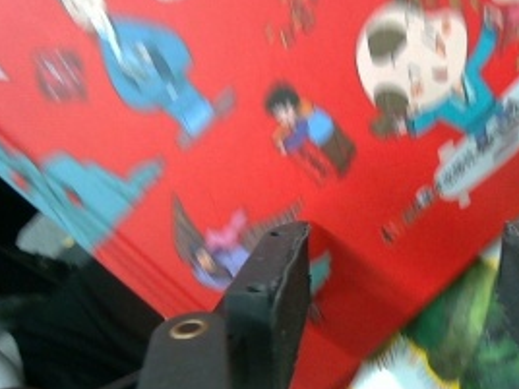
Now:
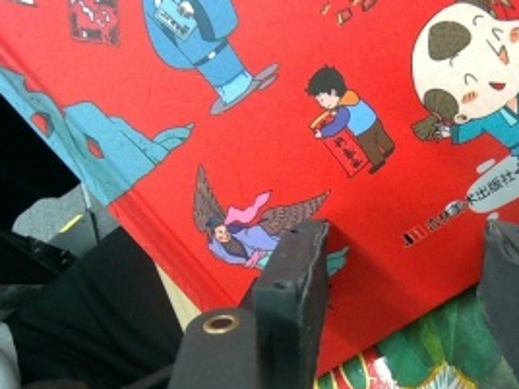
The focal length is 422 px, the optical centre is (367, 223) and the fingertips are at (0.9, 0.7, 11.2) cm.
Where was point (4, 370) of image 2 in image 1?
[8, 374]
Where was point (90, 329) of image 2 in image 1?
[91, 336]
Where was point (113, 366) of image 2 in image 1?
[114, 368]
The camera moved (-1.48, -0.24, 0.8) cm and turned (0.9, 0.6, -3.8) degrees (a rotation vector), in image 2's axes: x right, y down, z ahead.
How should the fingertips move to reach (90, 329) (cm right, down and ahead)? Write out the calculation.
In image 1: (91, 336)
Lens distortion: small, but the parallax is too slight for a reliable depth
Estimated depth ≈ 26.8 cm
Right of the camera ≈ -17.8 cm
Down from the camera ≈ 6.8 cm
From the fingertips = (right, down, depth) - fingertips = (-17.8, 6.8, 26.8) - (0.9, 0.7, 11.2) = (-18.7, 6.1, 15.6) cm
Between the fingers? no
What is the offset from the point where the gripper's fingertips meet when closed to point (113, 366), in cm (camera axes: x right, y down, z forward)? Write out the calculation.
In image 1: (114, 368)
Lens distortion: small
Corrected for the turn = (114, 368) rotated by (-0.9, -0.6, 3.8) degrees = (97, 359)
Disparity in x = 97 - 113 = -16 px
Pixels from centre = 97 - 367 = -270 px
Depth = (focal length × move right - pixels from centre × move ahead) / disparity = (422 × (-1.48) - (-270) × 0.8) / (-16) = (-624.56 - (-216)) / (-16) = -408.56 / (-16) = 25.5 cm
Right of the camera ≈ -15.5 cm
Down from the camera ≈ 8.8 cm
From the fingertips = (right, down, depth) - fingertips = (-15.5, 8.8, 25.5) - (0.9, 0.7, 11.2) = (-16.4, 8.1, 14.3) cm
Between the fingers? no
